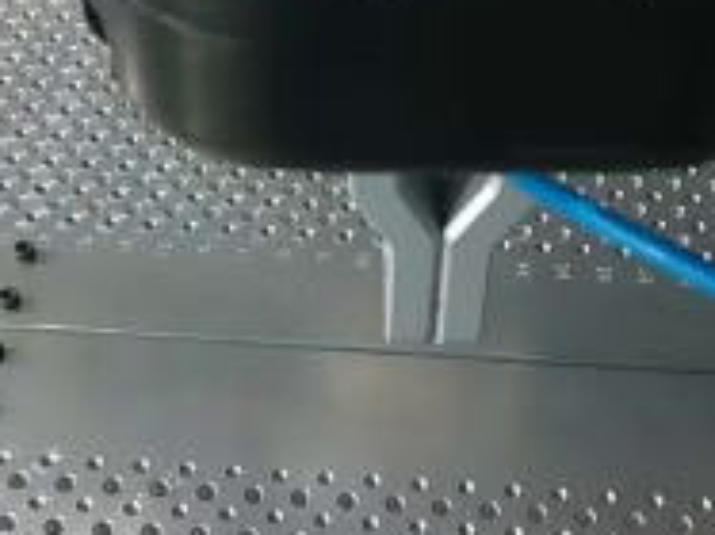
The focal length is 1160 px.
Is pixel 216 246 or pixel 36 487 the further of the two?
pixel 216 246

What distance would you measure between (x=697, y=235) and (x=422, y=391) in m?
0.17

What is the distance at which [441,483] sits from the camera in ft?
1.63

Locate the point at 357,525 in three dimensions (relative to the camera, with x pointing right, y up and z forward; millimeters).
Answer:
(0, -107, 483)

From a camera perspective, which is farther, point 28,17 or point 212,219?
point 28,17

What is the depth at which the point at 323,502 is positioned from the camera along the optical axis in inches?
19.26

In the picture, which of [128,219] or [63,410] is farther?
[128,219]

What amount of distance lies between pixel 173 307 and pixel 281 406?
7.7cm

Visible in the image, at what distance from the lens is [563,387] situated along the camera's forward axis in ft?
1.74

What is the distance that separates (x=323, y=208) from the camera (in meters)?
0.60

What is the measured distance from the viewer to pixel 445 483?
49.6 cm

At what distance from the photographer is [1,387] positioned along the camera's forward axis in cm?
52.2

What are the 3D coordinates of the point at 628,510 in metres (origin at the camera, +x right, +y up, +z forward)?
(0.114, -0.102, 0.490)

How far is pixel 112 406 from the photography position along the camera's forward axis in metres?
0.52

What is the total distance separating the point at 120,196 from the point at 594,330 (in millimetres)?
249

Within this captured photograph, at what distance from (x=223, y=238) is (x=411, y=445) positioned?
15.0 cm

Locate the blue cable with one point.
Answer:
[693, 265]

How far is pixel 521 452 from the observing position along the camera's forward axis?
50.8cm
